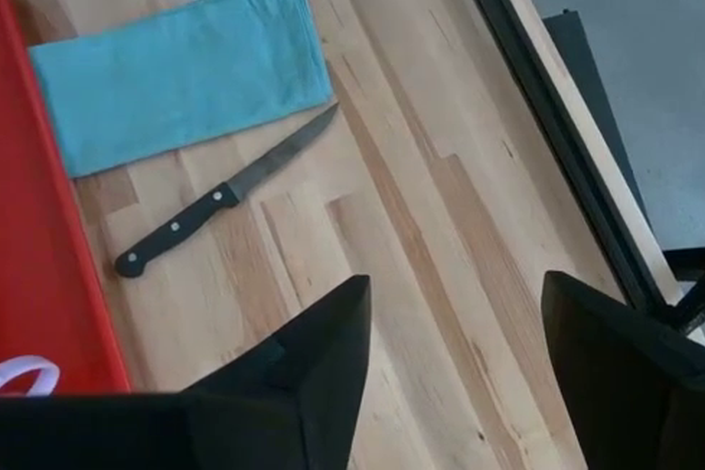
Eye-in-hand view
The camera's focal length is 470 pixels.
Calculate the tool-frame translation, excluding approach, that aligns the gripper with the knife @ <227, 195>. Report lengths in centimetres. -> 15.4 left, 5.9 down
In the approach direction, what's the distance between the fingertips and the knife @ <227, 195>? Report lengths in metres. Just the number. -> 0.249
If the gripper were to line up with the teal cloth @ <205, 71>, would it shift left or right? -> left
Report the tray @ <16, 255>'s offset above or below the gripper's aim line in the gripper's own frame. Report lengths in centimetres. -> 10.3 down
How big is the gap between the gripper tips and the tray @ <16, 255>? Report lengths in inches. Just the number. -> 16.0
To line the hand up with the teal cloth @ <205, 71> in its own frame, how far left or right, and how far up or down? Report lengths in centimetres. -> 18.0 left, 3.0 up
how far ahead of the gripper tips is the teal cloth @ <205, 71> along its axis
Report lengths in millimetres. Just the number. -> 302
